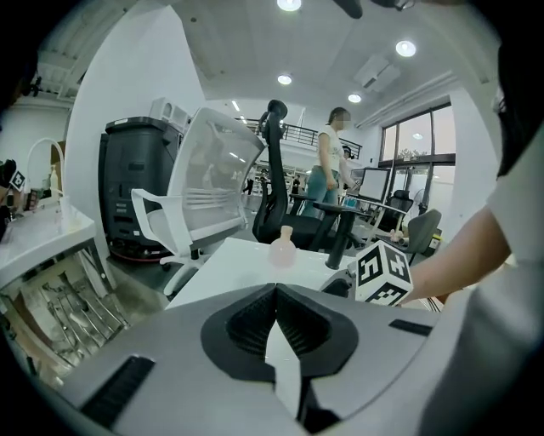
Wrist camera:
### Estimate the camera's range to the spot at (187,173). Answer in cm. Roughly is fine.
39 cm

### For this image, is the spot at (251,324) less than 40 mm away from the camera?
No

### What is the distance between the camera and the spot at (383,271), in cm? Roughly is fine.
13 cm

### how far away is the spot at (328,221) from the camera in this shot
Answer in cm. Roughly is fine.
59 cm

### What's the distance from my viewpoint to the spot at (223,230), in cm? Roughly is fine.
59 cm

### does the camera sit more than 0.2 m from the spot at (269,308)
No

